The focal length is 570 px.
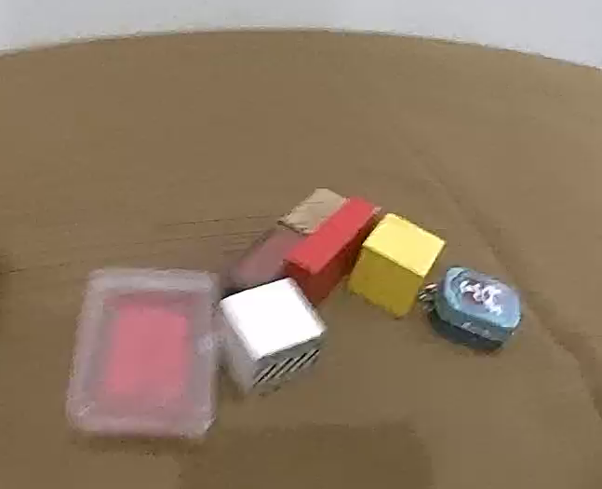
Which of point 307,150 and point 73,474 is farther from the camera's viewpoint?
point 307,150

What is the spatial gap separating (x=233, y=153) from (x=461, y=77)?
8.66 inches

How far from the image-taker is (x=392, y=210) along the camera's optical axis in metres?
0.287

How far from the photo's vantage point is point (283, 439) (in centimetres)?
17.7

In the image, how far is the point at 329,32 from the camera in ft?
1.418

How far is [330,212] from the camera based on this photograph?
0.763ft

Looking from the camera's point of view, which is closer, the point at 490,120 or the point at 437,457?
the point at 437,457

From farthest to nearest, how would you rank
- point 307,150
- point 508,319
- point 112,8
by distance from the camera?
point 112,8, point 307,150, point 508,319

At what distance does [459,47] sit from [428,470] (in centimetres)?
39.3

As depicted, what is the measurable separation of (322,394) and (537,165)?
0.808 ft

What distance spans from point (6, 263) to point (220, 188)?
4.14 inches

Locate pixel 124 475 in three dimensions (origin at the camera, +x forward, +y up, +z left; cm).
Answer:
(15.8, -6.9, 5.4)

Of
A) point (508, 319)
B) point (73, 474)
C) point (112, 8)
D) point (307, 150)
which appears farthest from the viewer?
point (112, 8)

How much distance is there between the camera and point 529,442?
0.194 metres

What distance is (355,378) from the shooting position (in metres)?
0.200

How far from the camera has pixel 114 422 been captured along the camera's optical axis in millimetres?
169

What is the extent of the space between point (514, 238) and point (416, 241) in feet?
0.317

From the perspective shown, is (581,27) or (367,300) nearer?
(367,300)

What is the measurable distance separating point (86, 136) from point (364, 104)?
0.555 feet

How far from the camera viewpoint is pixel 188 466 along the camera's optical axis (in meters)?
0.165

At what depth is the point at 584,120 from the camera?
1.411ft

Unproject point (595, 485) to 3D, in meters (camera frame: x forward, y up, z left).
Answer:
(0.185, -0.084, -0.116)

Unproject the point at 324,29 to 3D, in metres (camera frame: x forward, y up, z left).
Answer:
(0.455, 0.180, -0.023)
